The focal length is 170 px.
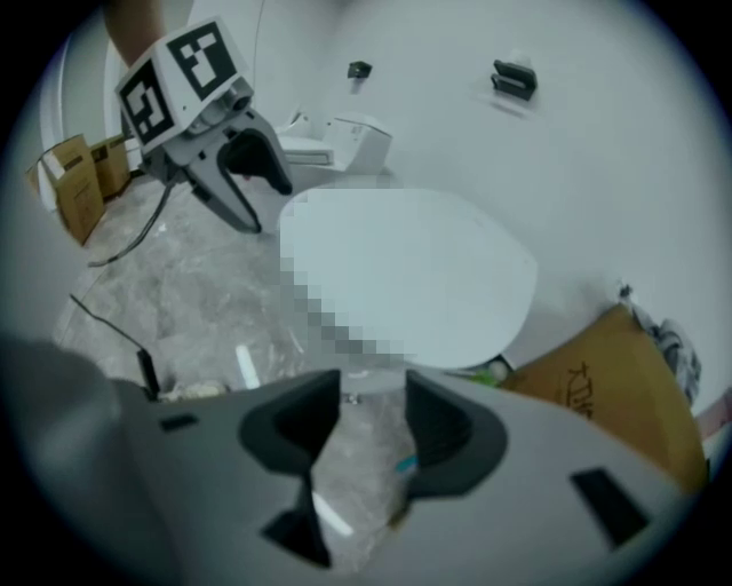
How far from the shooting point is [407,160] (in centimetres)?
83.1

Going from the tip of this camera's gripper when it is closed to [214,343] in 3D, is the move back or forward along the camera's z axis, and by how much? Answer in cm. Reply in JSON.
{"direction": "forward", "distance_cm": 31.9}

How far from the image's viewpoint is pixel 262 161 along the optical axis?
0.512 ft

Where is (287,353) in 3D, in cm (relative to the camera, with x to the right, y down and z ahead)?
(-26.6, 21.1, 50.5)

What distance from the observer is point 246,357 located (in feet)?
1.453

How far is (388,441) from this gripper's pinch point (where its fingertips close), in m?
0.517

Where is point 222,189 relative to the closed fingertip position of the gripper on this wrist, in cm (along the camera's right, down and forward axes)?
(-12.0, -13.7, 0.2)

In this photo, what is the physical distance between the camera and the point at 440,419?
0.215 feet

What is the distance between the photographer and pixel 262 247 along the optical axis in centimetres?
75.6

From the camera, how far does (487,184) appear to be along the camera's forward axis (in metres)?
0.578

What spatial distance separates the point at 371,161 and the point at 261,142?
30.65 inches

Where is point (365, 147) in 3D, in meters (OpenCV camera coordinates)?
(-0.022, -0.653, 0.668)

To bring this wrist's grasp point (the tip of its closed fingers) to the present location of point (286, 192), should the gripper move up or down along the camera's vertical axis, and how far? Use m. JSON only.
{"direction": "up", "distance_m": 0.173}

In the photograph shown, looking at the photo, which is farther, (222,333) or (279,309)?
(279,309)

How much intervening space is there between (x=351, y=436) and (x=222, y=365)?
0.437 meters

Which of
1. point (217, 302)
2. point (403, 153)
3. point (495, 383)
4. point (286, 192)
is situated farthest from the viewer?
point (403, 153)

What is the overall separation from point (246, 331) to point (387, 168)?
3.707 ft

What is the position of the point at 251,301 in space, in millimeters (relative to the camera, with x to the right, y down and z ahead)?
(-445, 52, 568)

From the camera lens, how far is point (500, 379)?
644mm

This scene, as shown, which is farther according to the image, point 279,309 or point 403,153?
point 403,153

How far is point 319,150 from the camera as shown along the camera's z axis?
1.986 ft

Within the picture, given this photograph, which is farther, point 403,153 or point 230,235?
point 403,153

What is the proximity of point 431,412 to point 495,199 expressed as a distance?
82.1 cm

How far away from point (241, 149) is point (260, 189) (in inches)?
27.25

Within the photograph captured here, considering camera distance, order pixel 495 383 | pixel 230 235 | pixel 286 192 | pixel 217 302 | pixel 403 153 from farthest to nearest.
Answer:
pixel 403 153, pixel 230 235, pixel 495 383, pixel 217 302, pixel 286 192

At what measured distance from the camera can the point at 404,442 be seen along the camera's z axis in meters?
0.424

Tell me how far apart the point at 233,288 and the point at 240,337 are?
0.700 feet
